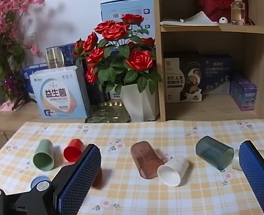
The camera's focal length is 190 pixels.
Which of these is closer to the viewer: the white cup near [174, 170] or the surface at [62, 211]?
The surface at [62, 211]
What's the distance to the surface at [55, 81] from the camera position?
About 31.9 inches
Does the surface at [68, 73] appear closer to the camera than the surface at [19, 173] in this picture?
No
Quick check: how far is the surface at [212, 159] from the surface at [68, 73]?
About 25.6 inches
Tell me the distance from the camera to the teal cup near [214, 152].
About 17.9 inches
